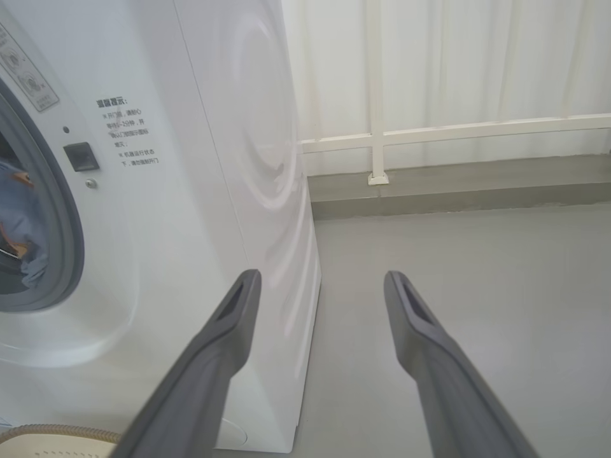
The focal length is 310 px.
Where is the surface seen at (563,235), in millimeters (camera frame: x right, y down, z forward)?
(735, 18, 854)

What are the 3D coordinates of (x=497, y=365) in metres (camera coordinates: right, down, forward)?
(0.353, 0.250, 0.539)

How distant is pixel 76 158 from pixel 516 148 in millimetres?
1349

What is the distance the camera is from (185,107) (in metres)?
0.24

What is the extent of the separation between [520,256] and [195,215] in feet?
2.84

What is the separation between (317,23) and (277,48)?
61.7 cm

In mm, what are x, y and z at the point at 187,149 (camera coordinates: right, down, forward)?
(-87, -59, 239)

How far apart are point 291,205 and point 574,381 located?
0.57m

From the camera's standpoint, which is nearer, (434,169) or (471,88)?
(471,88)

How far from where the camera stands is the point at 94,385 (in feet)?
1.32

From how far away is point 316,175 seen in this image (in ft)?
4.25

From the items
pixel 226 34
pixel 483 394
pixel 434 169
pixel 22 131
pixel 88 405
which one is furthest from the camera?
pixel 434 169

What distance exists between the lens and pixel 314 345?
2.130 feet

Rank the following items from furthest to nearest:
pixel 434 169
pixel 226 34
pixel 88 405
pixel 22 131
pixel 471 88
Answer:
pixel 434 169, pixel 471 88, pixel 88 405, pixel 226 34, pixel 22 131

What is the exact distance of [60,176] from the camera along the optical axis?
278 mm

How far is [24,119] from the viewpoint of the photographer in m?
0.26

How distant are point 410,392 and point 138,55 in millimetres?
581

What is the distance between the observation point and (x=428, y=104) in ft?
3.56

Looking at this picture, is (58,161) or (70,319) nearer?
(58,161)

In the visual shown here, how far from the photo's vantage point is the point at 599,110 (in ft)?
3.36

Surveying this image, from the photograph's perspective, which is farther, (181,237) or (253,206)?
(253,206)

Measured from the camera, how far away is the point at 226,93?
312mm

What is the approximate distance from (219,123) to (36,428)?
0.48m
